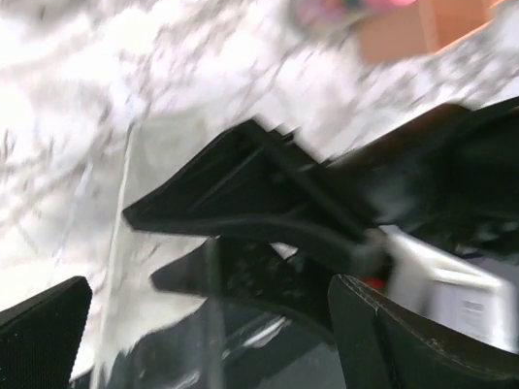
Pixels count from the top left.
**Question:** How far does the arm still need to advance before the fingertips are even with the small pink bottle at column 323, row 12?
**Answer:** 29.4 centimetres

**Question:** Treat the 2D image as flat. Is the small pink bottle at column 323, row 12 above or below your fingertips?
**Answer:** Above

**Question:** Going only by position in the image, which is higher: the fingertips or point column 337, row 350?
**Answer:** The fingertips

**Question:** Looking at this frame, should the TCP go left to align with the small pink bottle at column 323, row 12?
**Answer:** No

